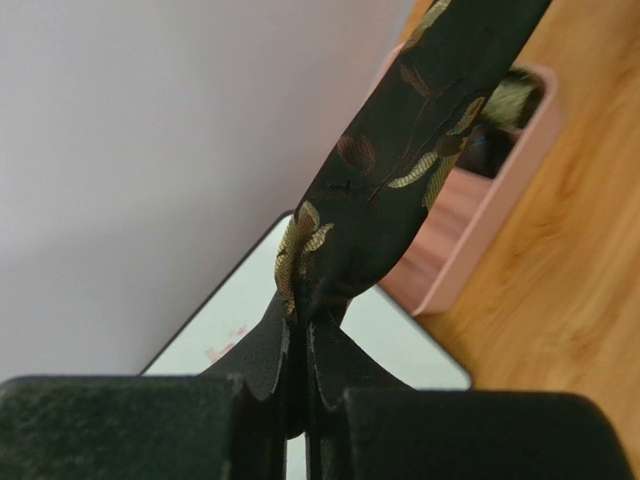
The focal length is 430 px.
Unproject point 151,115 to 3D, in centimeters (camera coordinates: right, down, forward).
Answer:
(-19.8, -14.6, 49.8)

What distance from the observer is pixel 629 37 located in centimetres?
48.5

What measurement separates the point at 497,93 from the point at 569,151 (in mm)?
112

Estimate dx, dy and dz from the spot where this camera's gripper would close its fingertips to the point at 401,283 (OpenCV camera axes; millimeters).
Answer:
(109, 35, 403)

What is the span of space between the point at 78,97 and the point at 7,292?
25.1 centimetres

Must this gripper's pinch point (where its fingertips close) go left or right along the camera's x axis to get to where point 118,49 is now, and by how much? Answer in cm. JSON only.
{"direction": "left", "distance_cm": 20.6}

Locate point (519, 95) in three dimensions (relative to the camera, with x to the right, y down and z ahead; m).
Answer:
(0.209, -0.152, 0.462)

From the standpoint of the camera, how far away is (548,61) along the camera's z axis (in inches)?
21.24

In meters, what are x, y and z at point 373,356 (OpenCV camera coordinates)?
(0.063, 0.139, 0.520)

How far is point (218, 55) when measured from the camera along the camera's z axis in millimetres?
510

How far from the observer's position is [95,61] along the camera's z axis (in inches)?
17.32

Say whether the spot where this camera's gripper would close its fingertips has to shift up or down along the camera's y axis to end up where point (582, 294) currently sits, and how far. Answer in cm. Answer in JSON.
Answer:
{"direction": "down", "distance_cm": 3.7}

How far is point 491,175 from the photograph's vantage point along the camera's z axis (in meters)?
0.493

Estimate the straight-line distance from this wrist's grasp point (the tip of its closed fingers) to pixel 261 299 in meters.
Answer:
0.388

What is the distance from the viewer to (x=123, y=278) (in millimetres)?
580

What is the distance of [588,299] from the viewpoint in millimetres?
462

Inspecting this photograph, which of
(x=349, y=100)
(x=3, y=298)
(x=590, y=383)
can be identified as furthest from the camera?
(x=349, y=100)

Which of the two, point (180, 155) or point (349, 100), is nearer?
point (180, 155)

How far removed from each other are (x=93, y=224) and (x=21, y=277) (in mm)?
103

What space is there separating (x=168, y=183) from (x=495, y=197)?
39.3 cm

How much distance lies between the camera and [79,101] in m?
0.448

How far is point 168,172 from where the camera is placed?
54.5 centimetres

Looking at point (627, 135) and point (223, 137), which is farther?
point (223, 137)

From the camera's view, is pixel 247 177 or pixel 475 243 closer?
pixel 475 243

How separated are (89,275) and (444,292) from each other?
17.68 inches

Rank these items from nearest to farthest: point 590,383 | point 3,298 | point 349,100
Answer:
1. point 590,383
2. point 3,298
3. point 349,100

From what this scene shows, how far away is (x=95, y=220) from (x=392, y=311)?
0.375 metres
